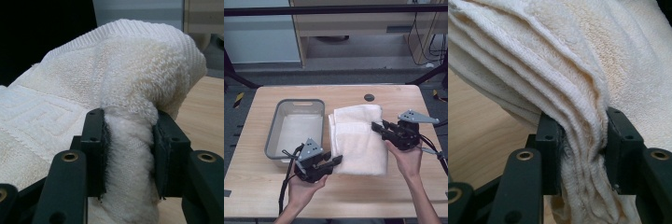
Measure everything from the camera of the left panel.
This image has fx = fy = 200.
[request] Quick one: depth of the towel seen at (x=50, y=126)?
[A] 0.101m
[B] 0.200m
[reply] [A]
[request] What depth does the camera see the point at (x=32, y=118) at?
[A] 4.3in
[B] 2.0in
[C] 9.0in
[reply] [A]
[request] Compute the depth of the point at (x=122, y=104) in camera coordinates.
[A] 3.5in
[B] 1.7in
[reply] [A]
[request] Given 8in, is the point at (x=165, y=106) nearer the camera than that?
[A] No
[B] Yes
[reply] [B]
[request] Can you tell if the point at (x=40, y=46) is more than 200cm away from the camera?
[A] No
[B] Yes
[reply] [A]
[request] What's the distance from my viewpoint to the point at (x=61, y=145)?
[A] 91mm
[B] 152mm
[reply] [A]
